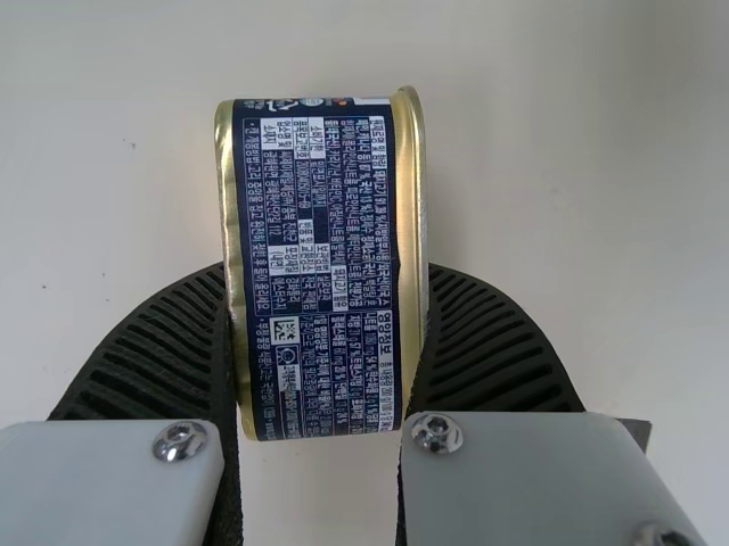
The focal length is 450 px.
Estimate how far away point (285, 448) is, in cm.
18.9
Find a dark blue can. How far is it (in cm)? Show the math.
Pixel: (313, 182)
Opposite edges: (316, 99), (341, 435)
Apparent size = sqrt((341 - 316)^2 + (435 - 99)^2) = 337 px
True size: about 7.8 cm
Depth = focal length * true size / apparent size = 450 * 7.8 / 337 = 10.4 cm
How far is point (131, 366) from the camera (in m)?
0.083
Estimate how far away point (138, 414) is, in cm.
7.3
